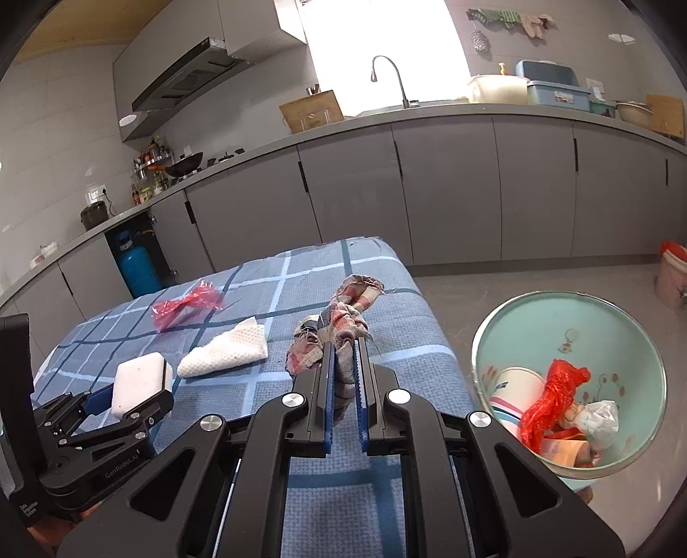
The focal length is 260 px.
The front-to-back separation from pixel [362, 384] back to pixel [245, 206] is 1227 millimeters.
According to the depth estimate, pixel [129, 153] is 1664 millimeters from the camera.
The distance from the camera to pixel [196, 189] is 1343 millimeters.
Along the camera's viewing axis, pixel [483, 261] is 1108 millimeters out.
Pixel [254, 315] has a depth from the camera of 337 millimeters.
